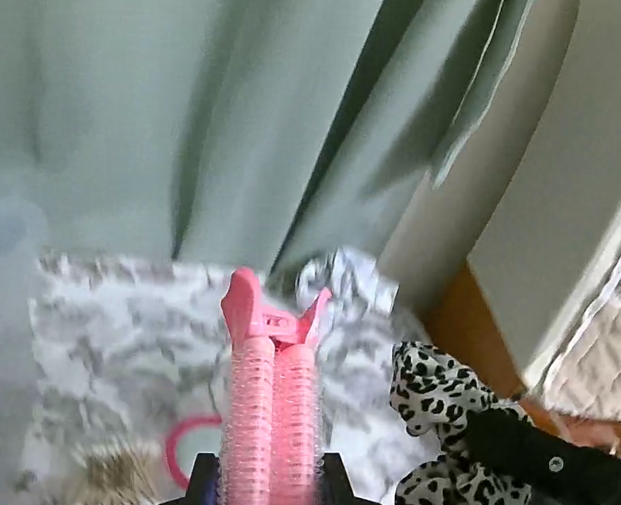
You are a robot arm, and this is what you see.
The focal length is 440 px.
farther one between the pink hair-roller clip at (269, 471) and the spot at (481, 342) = spot at (481, 342)
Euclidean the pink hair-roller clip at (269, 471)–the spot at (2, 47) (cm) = 39.7
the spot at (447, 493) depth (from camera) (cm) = 13.6
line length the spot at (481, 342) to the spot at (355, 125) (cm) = 26.1
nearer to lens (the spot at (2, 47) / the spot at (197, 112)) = spot at (2, 47)
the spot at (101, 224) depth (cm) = 42.2
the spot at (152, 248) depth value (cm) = 45.5
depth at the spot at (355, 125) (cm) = 39.9
